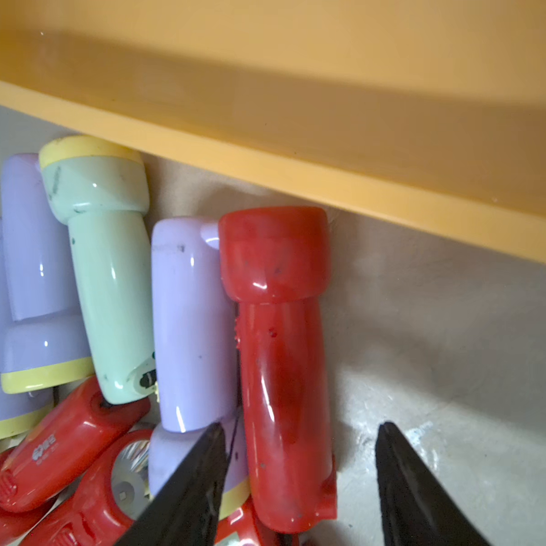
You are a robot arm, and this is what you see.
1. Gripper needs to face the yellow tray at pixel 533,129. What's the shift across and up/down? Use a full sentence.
Getting the TCP in line with the yellow tray at pixel 533,129 takes 88 mm to the right and 80 mm up.
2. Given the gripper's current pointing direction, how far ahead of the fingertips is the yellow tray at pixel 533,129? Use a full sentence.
Looking down the gripper's axis, the fingertips are behind the yellow tray at pixel 533,129 by 67 mm.
